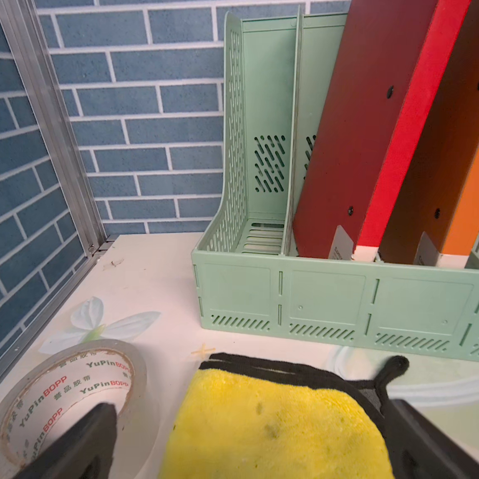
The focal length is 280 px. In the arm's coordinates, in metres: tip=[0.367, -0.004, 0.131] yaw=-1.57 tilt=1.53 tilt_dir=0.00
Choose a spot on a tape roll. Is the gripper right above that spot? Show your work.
Tape roll: pixel (96, 371)
Spot straight below the gripper: below the image
Gap right in the image ≈ -0.131 m
Gap up in the image ≈ 0.095 m
Image right, in the arm's axes = (cos(yaw), sin(yaw)) = (cos(-1.57), sin(-1.57)) = (0.001, -1.000)
Image up, in the arm's axes = (-sin(yaw), cos(yaw)) = (1.000, 0.001)
Move = gap right × image right + gap up × image up = -0.131 × (0.001, -1.000) + 0.095 × (1.000, 0.001) = (0.095, 0.131) m
Goal = tip + move = (0.367, -0.004) + (0.095, 0.131) = (0.462, 0.127) m
Length of the move = √(0.095² + 0.131²) = 0.162 m
Lined up (within 0.02 m)? 0.162 ≥ 0.02, so no
